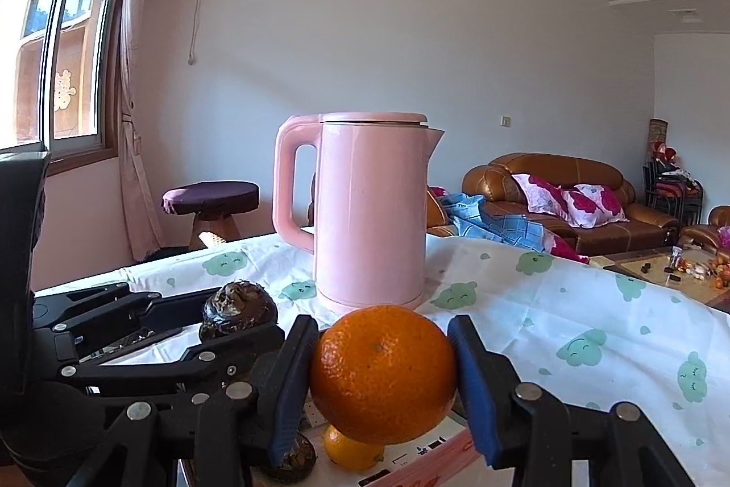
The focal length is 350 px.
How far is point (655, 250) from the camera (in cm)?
236.2
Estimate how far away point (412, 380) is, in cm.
8.9
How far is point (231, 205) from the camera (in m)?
1.87
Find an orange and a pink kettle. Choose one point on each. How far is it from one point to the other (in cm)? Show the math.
Orange: at (384, 366), depth ≈ 9.0 cm
Pink kettle: at (368, 240), depth ≈ 38.0 cm
Gap in the image plane ≈ 3.2 cm
Depth gap = 38.0 - 9.0 = 29.0 cm
Total distance = √(gap in the image plane² + depth gap²) = √(3.2² + 29.0²) = 29.2 cm
